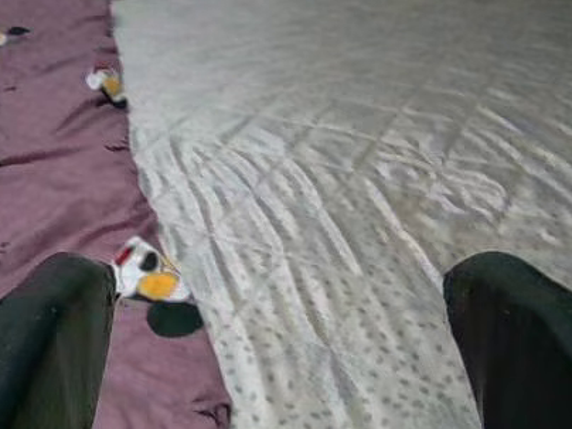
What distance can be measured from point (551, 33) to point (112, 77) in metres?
0.834

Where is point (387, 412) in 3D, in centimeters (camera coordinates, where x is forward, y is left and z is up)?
(47.8, -8.3, -16.4)

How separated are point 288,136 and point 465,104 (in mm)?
289

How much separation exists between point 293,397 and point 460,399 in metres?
0.139

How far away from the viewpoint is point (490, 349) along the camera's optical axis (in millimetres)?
92

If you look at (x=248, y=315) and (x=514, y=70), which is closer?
(x=248, y=315)

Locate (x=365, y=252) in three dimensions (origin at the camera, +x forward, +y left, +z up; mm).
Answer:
(635, -86, -42)

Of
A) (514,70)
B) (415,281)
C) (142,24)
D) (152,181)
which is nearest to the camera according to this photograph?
(415,281)

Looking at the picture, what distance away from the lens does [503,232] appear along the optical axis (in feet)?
2.191

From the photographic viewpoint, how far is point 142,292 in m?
0.551

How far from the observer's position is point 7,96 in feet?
2.822

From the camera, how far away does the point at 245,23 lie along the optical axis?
3.951ft

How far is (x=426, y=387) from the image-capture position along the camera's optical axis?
1.638ft

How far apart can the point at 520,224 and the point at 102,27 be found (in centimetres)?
83.2

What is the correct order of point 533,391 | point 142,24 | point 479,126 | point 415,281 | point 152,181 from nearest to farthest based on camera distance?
point 533,391, point 415,281, point 152,181, point 479,126, point 142,24

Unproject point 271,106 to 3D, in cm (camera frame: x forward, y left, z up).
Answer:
(90.6, 2.4, 16.7)

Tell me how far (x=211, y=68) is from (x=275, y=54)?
12.7cm

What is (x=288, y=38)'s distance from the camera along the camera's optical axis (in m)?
1.137

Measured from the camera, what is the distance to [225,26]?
1197mm

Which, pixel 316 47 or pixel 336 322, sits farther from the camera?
pixel 316 47

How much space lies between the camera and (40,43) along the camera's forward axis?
1025 millimetres

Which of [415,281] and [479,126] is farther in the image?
[479,126]

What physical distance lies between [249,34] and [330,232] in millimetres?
629
